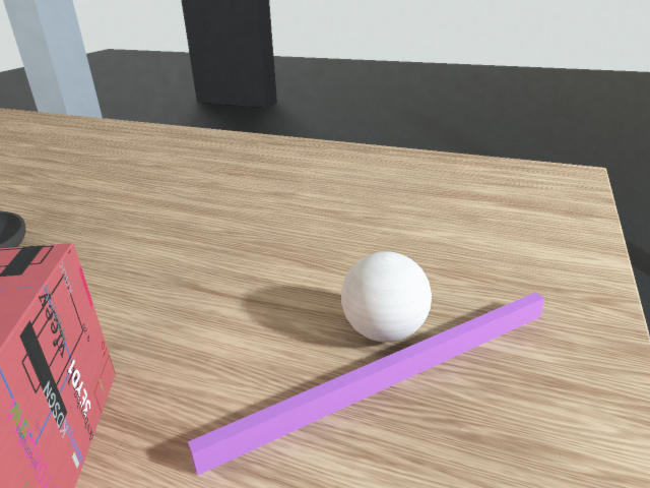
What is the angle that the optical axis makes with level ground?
30 deg
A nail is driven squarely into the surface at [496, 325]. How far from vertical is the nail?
89 deg
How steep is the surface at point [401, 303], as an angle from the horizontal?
64 deg
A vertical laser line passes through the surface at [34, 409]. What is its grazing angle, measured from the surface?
0 deg
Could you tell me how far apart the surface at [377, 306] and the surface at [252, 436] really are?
0.102 metres
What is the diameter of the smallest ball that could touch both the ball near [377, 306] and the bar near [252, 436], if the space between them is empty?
0.008 metres
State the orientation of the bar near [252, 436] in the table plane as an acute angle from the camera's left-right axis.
29 deg
